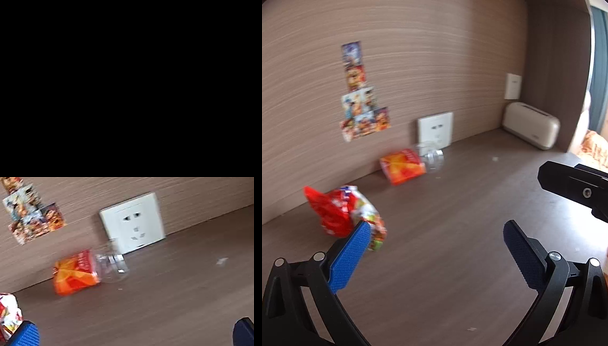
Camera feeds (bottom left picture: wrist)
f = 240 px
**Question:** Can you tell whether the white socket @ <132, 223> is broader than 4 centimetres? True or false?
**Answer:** true

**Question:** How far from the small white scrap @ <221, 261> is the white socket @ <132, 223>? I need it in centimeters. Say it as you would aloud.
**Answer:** fourteen centimetres

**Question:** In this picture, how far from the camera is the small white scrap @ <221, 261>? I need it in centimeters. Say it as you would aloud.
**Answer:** thirty-two centimetres

